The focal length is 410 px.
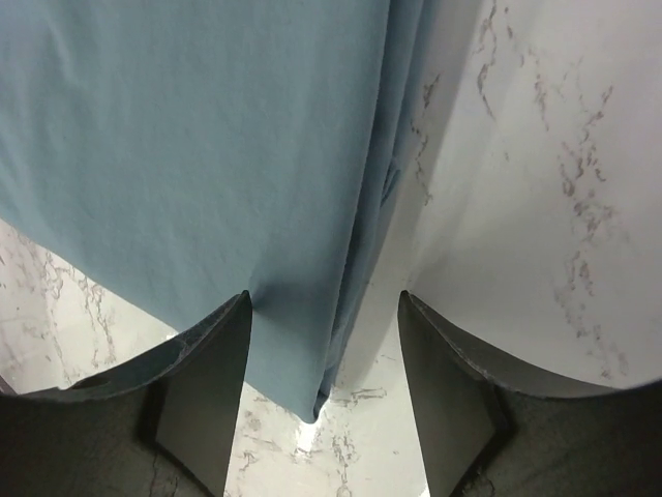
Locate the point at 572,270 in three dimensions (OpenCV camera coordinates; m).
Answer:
(0.072, 0.006, 0.119)

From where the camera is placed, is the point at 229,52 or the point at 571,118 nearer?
the point at 571,118

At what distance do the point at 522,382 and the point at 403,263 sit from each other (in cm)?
7.9

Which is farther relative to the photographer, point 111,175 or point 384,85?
point 111,175

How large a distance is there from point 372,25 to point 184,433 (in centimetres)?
10.8

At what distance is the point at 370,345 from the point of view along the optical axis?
16.8cm

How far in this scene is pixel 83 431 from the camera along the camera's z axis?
4.9 cm

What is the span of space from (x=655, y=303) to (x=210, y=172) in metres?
0.148

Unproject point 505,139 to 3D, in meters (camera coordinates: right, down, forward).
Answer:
(0.052, -0.032, 0.118)

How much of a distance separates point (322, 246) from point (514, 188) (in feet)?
0.205

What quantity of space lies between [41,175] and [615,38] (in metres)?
0.240

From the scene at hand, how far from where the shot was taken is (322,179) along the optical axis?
5.03 inches

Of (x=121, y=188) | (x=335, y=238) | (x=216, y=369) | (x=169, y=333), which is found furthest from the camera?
(x=169, y=333)

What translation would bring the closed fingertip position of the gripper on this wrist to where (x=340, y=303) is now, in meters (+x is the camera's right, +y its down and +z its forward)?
(0.006, -0.001, 0.002)

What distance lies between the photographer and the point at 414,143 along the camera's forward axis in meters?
0.133

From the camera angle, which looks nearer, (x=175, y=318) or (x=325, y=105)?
(x=325, y=105)

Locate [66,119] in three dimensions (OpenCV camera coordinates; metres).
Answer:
(-0.120, -0.060, 0.184)

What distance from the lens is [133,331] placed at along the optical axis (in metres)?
0.279

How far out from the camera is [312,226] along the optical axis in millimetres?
135

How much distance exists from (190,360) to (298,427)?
0.141 meters

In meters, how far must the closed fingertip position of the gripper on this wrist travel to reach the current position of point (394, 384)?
0.049

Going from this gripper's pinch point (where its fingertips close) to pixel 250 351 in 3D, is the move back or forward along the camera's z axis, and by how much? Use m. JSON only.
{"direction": "forward", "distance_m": 0.023}

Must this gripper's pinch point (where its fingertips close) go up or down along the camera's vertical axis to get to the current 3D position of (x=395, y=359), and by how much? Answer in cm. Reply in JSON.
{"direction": "down", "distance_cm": 2.4}

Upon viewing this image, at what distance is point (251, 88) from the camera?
0.439ft

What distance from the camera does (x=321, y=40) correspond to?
0.378ft

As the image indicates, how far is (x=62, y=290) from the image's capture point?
1.071 feet

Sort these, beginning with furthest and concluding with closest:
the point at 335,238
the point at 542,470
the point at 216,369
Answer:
1. the point at 335,238
2. the point at 216,369
3. the point at 542,470
